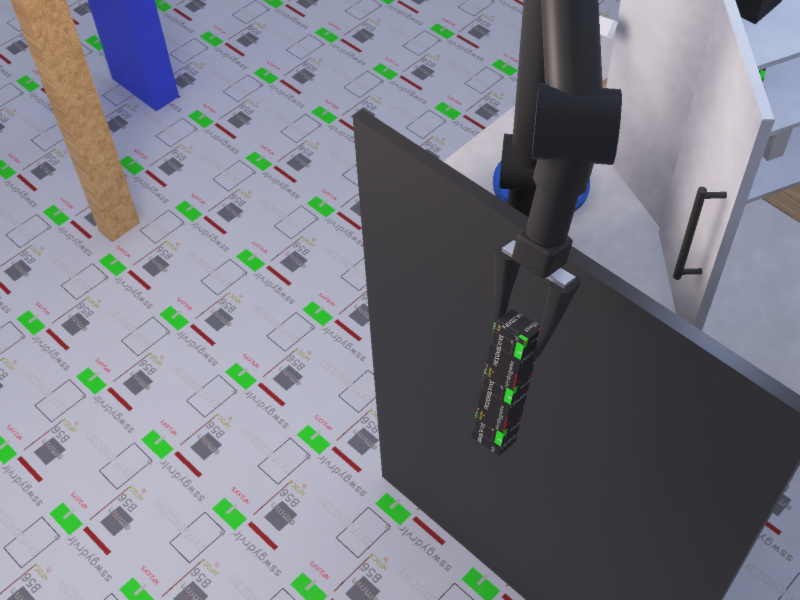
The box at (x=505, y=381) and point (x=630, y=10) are 0.58 m apart.
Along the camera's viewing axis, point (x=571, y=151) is 1.05 m out.
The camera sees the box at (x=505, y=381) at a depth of 1.28 m.
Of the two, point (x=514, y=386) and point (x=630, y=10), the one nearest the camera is point (x=514, y=386).
